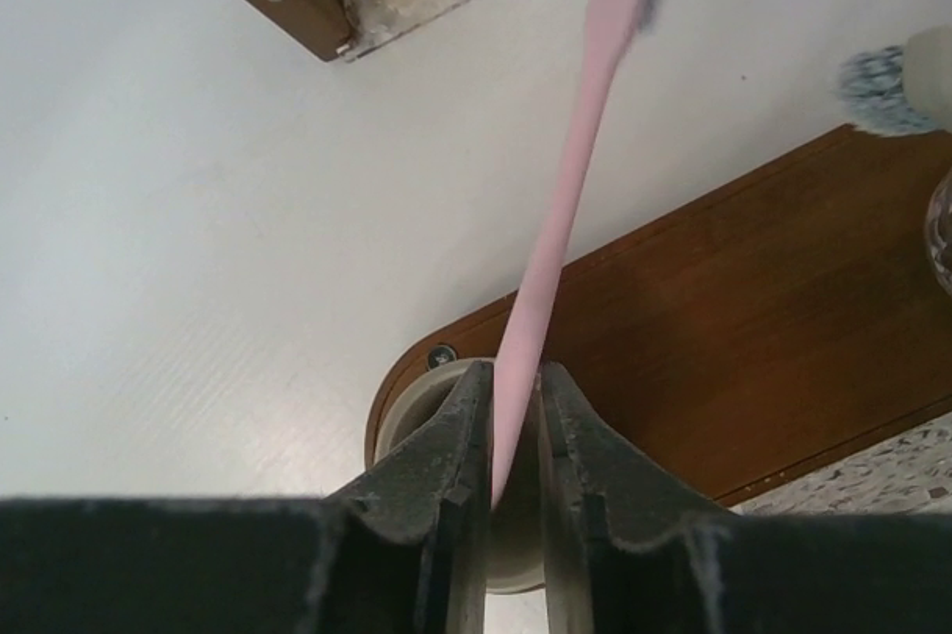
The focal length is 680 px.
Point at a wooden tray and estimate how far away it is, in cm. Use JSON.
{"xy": [765, 342], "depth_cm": 23.0}
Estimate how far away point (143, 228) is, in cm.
30.8
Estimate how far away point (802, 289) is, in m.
0.229
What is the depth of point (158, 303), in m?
0.305
